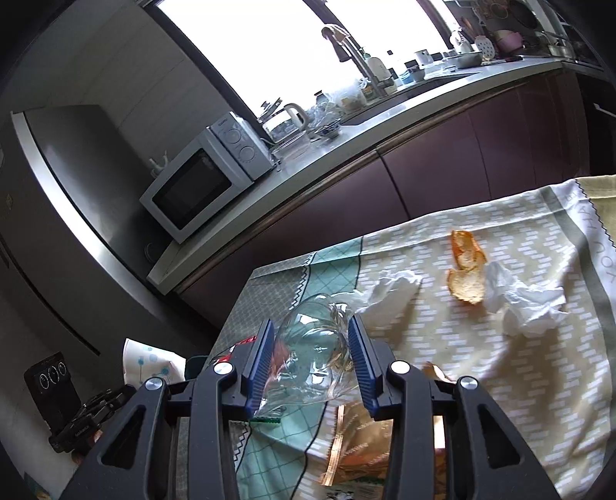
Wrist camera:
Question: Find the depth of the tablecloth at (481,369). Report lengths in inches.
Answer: Somewhere near 5.4 inches.

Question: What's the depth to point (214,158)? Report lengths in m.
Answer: I'd estimate 0.632 metres.

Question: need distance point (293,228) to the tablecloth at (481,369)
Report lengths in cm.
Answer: It's about 53.5 centimetres.

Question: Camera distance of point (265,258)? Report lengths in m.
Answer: I'd estimate 0.645 metres.

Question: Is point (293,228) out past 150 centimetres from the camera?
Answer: no

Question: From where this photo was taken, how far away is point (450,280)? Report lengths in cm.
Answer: Looks like 19.6 centimetres.

